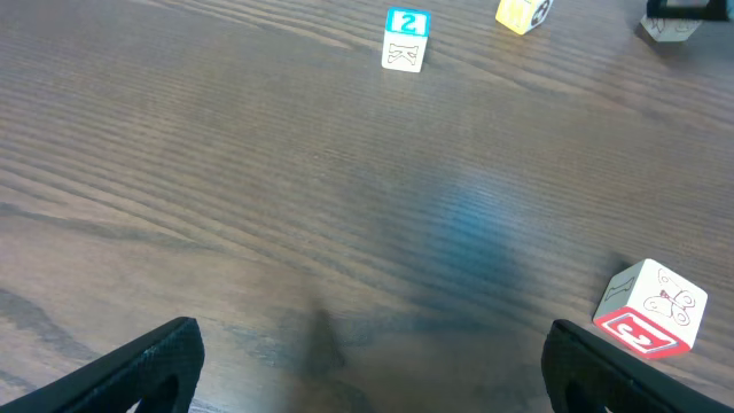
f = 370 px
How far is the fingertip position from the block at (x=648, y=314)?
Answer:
The gap between the jaw tips and the block at (x=648, y=314) is about 141 mm.
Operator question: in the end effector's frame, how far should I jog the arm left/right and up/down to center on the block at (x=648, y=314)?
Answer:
The sideways and vertical offset from the gripper's axis to the block at (x=648, y=314) is 123 mm right and 42 mm down.
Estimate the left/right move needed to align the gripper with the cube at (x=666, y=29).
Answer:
The TCP must translate sideways to align with the cube at (x=666, y=29), by 249 mm right.
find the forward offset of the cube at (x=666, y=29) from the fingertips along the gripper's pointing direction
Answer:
The fingertips would draw level with the cube at (x=666, y=29) after a forward move of 274 mm.
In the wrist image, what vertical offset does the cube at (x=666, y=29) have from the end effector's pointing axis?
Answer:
From the hand camera's perspective, the cube at (x=666, y=29) is offset from the gripper centerline by 70 mm up.
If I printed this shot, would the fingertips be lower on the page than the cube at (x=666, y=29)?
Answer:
Yes.
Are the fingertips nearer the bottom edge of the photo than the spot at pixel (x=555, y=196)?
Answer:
Yes.
